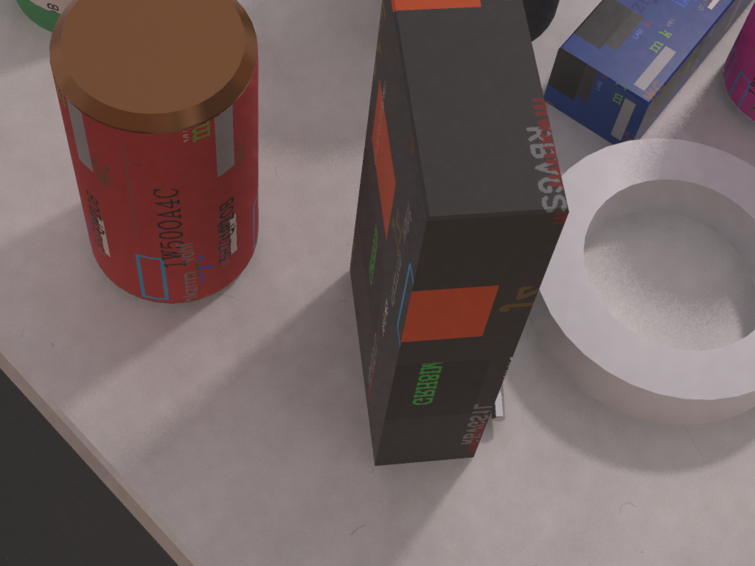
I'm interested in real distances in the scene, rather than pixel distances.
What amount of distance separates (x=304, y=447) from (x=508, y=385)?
0.269ft

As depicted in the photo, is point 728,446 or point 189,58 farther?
point 728,446

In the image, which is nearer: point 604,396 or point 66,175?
point 604,396

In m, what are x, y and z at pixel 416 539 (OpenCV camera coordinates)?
(0.014, 0.092, 0.475)

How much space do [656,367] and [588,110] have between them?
126 millimetres

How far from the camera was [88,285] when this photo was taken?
1.684 ft

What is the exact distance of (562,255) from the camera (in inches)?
20.01

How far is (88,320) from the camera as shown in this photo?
50.6 cm

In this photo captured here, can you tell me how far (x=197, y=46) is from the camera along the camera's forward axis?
1.378 feet

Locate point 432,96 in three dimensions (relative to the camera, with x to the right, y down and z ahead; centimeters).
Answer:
(1.5, -4.9, 35.2)

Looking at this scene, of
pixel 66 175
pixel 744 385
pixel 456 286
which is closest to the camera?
pixel 456 286

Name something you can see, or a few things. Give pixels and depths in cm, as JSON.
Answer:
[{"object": "can", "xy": [162, 139], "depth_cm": 41.2}]

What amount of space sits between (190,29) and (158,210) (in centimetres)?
6.3

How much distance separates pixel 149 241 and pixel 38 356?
0.230 ft

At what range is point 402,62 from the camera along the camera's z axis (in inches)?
14.05

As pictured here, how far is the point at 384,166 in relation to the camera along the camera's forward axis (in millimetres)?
404

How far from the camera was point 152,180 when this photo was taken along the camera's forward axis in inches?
16.99

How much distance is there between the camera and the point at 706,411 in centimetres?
49.4
